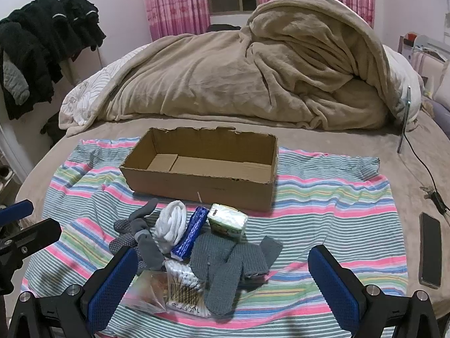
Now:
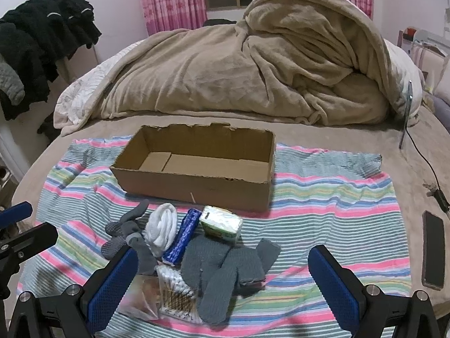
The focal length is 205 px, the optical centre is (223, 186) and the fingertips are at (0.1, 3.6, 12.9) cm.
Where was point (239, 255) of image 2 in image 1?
[244, 251]
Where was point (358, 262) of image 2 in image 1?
[357, 259]
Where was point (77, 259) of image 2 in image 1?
[85, 255]
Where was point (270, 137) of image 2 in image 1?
[273, 141]
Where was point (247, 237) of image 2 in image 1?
[251, 235]
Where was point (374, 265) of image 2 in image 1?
[372, 262]
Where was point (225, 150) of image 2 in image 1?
[230, 153]
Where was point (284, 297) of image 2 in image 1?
[286, 291]
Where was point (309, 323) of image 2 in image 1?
[310, 317]
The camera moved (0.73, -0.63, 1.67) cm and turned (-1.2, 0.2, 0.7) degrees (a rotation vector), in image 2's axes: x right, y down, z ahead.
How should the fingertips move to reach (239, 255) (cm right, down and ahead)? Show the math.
In image 1: (244, 251)
Lens distortion: small
Without the rotation = (244, 251) rotated by (1.2, -0.2, -0.7) degrees = (244, 246)
Disparity in y = 246 - 255 = -9 px, too small to triangulate
Depth: about 23.2 cm
Right of the camera: about 1.9 cm
Down from the camera: about 8.2 cm
From the fingertips = (right, down, depth) - fingertips = (1.9, 8.2, 23.2) - (0.1, 3.6, 12.9) = (1.8, 4.6, 10.3) cm
Would closing now pinch that exact spot? no
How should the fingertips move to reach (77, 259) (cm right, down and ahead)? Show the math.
In image 1: (85, 255)
Lens distortion: too large to triangulate
Depth: about 24.0 cm
Right of the camera: about -22.5 cm
Down from the camera: about 11.2 cm
From the fingertips = (right, down, depth) - fingertips = (-22.5, 11.2, 24.0) - (0.1, 3.6, 12.9) = (-22.6, 7.6, 11.1) cm
Would closing now pinch that exact spot? no
